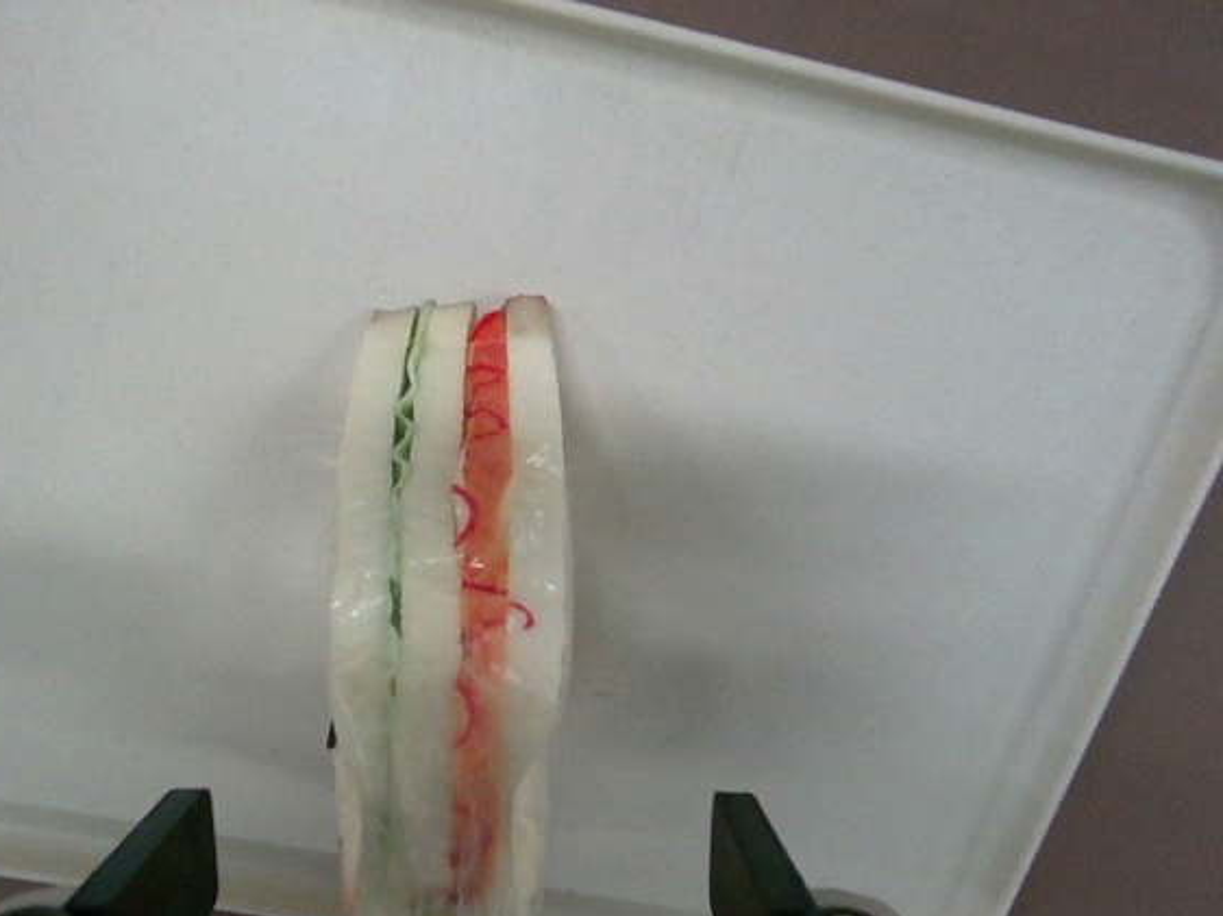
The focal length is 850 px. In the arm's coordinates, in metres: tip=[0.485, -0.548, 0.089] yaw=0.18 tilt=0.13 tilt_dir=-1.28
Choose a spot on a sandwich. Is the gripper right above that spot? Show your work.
Sandwich: at (449, 751)
Spot straight below the gripper: (470, 803)
Gap right in the picture ~ -0.004 m
Gap up in the picture ~ 0.011 m
Picture right, in the arm's axes = (cos(yaw), sin(yaw)) = (cos(0.18), sin(0.18)) = (0.984, 0.179)
Picture up, in the arm's axes = (-sin(yaw), cos(yaw)) = (-0.179, 0.984)
Move = gap right * picture right + gap up * picture up = -0.004 * (0.984, 0.179) + 0.011 * (-0.179, 0.984) = (-0.006, 0.010) m
Target = tip + move = (0.485, -0.548) + (-0.006, 0.010) = (0.479, -0.538) m
Distance to move = sqrt((-0.006)**2 + 0.010**2) = 0.012 m
Lined up (within 0.02 m)? 0.012 < 0.02, so yes
